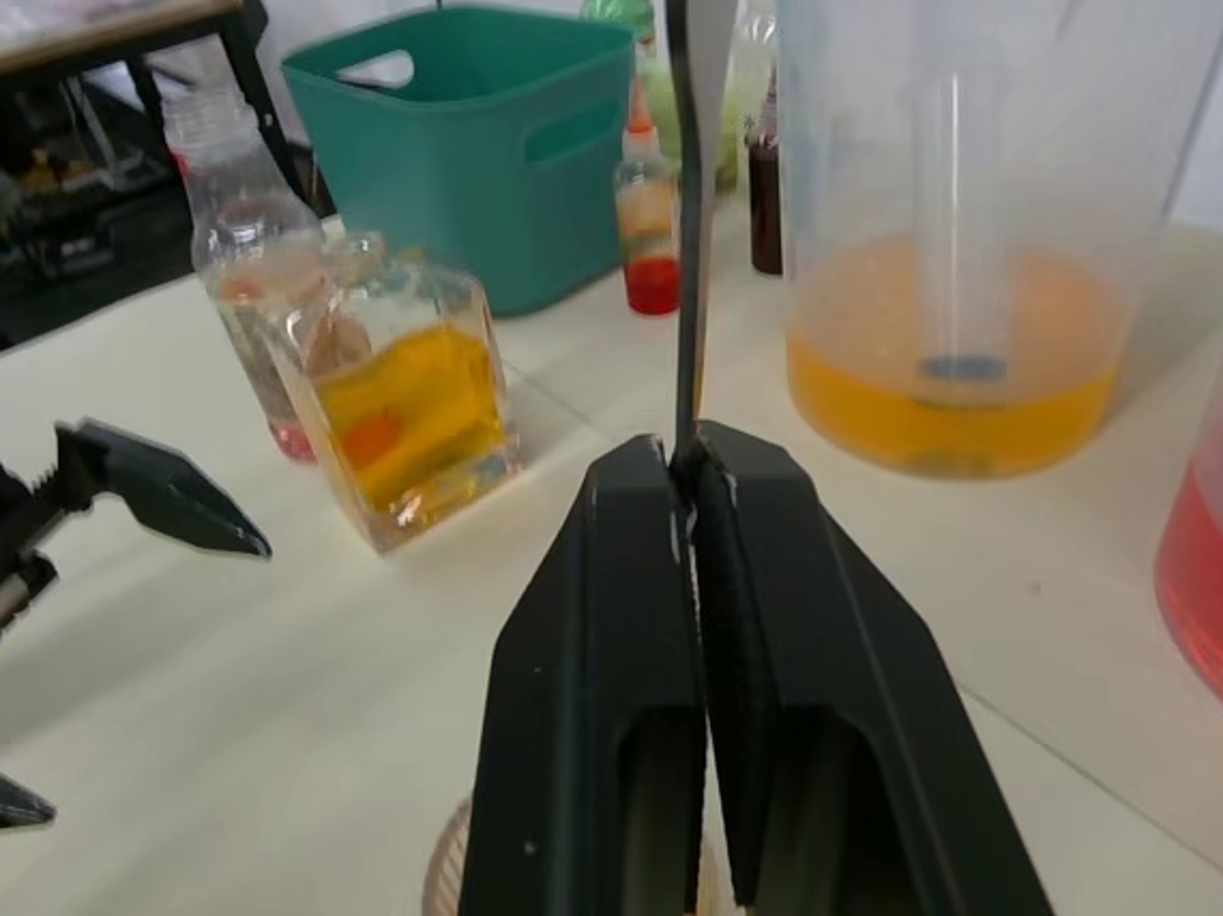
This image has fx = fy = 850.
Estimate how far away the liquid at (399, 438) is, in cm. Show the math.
Actual span ~ 8.0 cm
Edge pixels: (343, 465), (498, 392)
Apparent span = sqrt((498 - 343)**2 + (465 - 392)**2) = 171 px
Depth = focal length * actual span / apparent span = 850 * 8.0 / 171 = 39.8 cm
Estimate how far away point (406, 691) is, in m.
0.344
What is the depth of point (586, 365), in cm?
51.3
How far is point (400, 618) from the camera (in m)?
0.376
